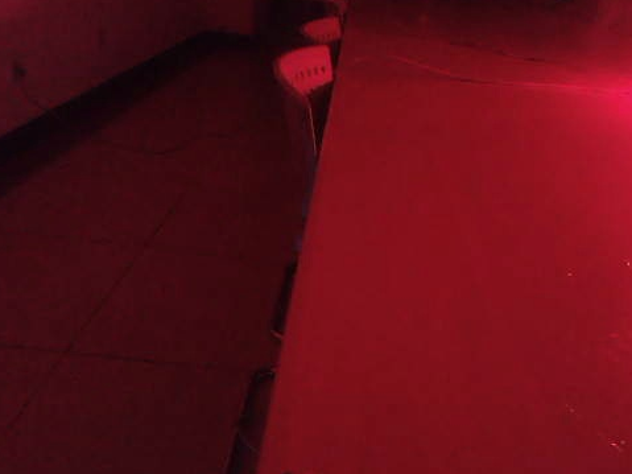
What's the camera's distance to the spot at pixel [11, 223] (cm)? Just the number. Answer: 196.1
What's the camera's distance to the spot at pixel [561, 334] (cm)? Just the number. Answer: 42.0
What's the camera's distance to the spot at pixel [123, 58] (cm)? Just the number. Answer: 319.9
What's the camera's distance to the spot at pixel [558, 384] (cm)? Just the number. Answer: 36.8
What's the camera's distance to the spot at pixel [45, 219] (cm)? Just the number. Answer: 200.0
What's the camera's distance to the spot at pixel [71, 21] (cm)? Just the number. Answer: 269.3
